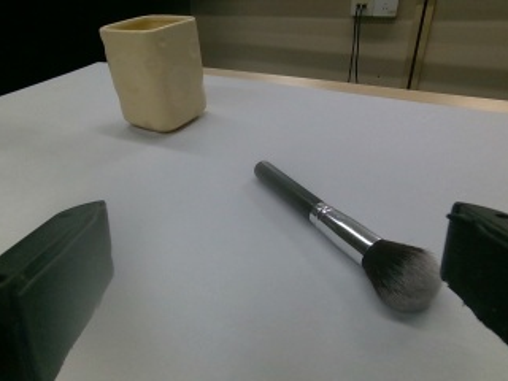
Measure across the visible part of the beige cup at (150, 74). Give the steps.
Actual span ≈ 9.6 cm
Endpoints: (113, 82), (200, 65)
Apparent span = √((200 - 113)² + (82 - 65)²) = 89 px
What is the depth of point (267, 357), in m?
0.168
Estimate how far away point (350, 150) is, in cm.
32.7
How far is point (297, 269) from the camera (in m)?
0.213
